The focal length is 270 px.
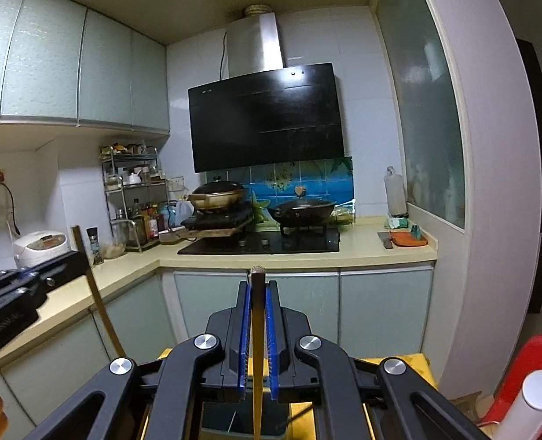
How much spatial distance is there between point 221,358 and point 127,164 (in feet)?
5.137

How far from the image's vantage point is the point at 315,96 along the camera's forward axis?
129.6cm

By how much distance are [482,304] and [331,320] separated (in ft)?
1.979

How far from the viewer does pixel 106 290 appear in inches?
33.10

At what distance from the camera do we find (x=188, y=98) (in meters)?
1.585

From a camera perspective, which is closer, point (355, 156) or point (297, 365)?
point (297, 365)

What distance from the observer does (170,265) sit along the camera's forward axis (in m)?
1.161

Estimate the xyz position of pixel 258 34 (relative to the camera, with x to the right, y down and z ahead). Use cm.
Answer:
(-5.8, -107.2, 130.1)

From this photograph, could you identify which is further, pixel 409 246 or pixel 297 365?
pixel 409 246

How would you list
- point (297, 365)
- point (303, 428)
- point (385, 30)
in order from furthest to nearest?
point (385, 30) > point (303, 428) > point (297, 365)

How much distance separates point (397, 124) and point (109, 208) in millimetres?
1680

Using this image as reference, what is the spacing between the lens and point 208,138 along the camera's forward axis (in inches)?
57.73

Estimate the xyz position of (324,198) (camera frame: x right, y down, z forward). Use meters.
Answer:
(0.301, -0.119, 1.510)

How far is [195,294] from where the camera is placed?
3.825ft

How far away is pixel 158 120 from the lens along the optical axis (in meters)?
1.522

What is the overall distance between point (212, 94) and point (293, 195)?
75.2cm

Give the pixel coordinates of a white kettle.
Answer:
(532, 415)

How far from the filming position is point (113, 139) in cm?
132.1
